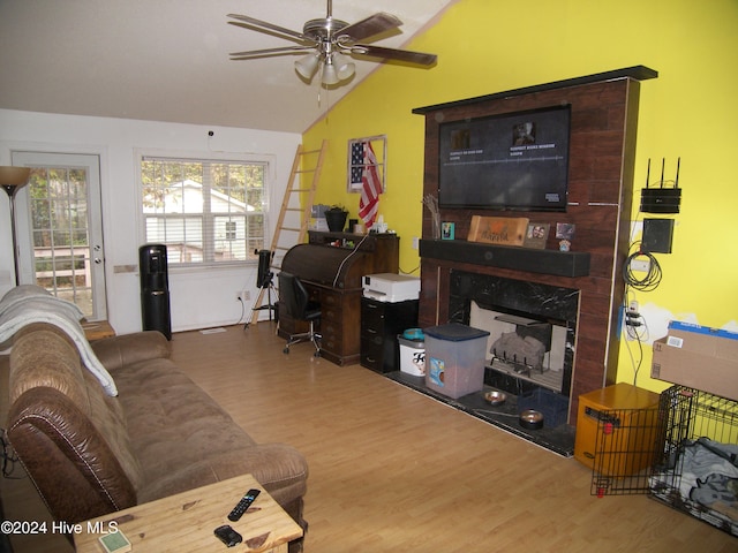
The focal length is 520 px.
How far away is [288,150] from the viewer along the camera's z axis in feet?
21.5

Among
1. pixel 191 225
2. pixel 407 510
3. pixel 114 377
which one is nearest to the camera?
pixel 407 510

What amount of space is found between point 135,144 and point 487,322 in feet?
13.4

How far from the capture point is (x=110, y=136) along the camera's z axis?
540 centimetres

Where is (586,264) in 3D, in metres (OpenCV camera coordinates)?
(1.38, -0.08, 3.31)

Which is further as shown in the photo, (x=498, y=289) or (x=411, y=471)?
(x=498, y=289)

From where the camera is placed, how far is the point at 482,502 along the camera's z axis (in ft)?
8.91

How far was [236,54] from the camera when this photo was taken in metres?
3.09

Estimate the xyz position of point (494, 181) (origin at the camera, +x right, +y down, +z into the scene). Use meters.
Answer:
(0.95, -0.72, 3.96)

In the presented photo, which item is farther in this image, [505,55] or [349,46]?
[505,55]

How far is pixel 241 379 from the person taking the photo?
4488 millimetres

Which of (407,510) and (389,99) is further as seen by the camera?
(389,99)

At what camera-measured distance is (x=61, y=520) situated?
65.7 inches

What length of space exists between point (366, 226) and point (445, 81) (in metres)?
1.62

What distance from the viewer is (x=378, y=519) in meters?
2.57

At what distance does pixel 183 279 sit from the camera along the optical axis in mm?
5984

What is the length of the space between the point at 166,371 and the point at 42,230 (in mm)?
3003

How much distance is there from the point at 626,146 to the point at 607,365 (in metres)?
1.36

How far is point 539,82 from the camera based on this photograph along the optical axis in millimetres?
3756

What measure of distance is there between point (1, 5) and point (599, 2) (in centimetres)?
396

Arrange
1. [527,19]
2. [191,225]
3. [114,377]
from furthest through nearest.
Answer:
[191,225] > [527,19] > [114,377]

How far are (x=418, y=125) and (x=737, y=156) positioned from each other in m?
2.64

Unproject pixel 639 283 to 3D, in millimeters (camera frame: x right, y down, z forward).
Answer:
(1668, 46, 3215)
